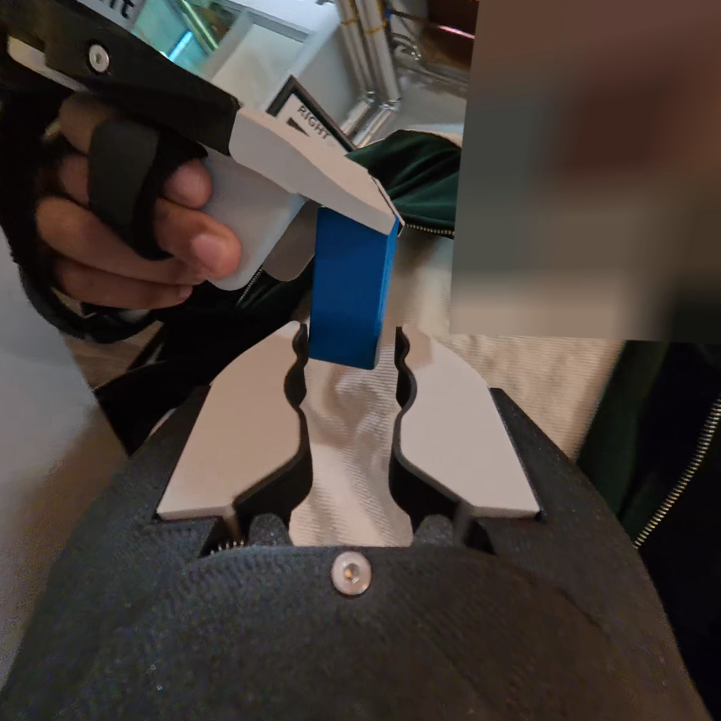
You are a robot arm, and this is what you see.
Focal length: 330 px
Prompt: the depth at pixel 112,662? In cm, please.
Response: 4.3 cm.

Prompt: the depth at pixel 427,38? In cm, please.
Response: 275.4 cm.

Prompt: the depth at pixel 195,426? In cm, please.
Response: 8.0 cm.

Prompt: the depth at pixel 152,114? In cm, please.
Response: 9.3 cm.

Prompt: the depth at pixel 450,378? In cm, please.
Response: 9.6 cm.

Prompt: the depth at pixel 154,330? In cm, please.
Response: 33.8 cm.

